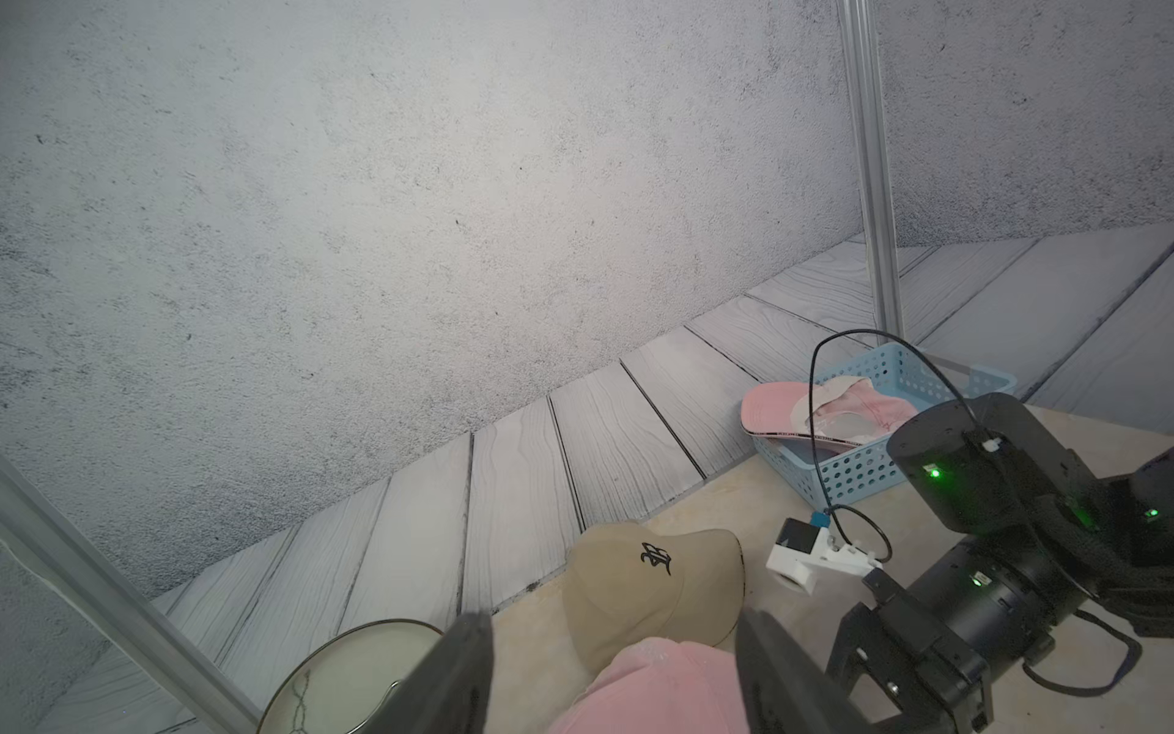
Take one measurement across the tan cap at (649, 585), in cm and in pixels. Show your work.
True size ~ 21.3 cm
Endpoints: (564, 606), (743, 564)
Size in the image = sqrt((743 - 564)**2 + (606 - 564)**2) = 184 px
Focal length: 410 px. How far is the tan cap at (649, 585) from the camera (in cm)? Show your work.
Distance from the camera = focal length * true size / size in the image = 410 * 21.3 / 184 = 47.5 cm
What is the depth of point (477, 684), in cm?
8.4
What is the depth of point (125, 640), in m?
0.434
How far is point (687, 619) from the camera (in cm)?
45.7
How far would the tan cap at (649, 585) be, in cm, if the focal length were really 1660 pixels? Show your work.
Distance from the camera = focal length * true size / size in the image = 1660 * 21.3 / 184 = 192.2 cm
